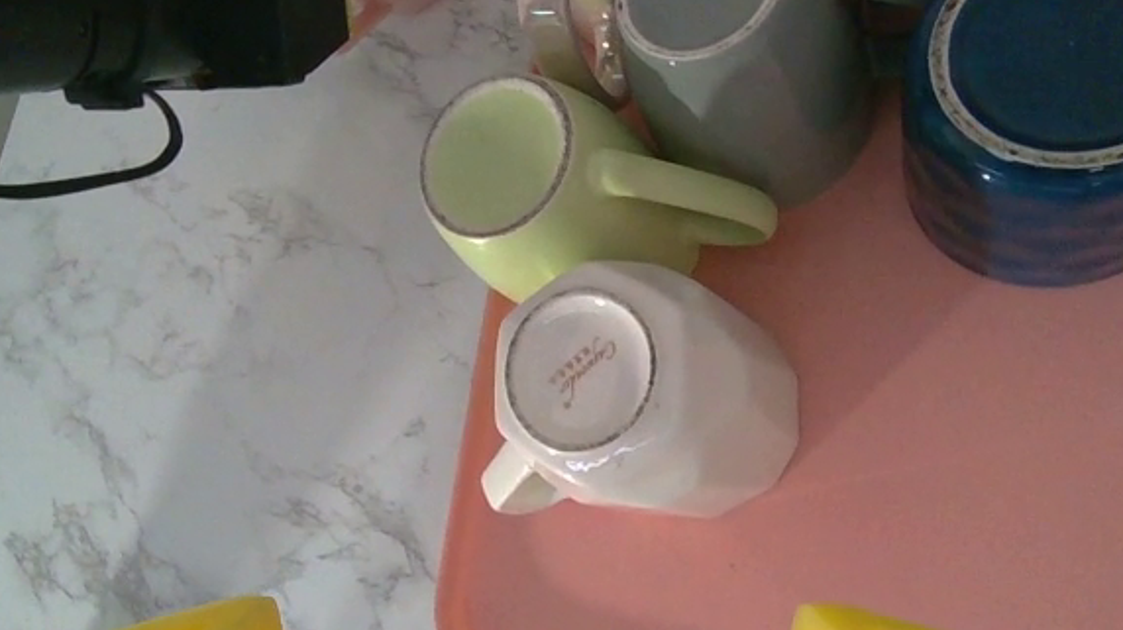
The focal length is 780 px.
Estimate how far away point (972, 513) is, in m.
0.257
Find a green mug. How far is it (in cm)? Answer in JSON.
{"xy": [503, 177], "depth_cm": 24.7}
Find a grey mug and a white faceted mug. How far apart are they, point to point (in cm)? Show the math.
Grey mug: pixel (739, 40), depth: about 21.8 cm
White faceted mug: pixel (641, 393), depth: about 20.3 cm
Gap across the image: about 10.3 cm
Depth gap = 21.8 - 20.3 = 1.5 cm
Total distance = sqrt(gap across the image^2 + depth gap^2) = sqrt(10.3^2 + 1.5^2) = 10.4 cm
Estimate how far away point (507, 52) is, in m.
0.388
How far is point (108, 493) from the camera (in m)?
0.473
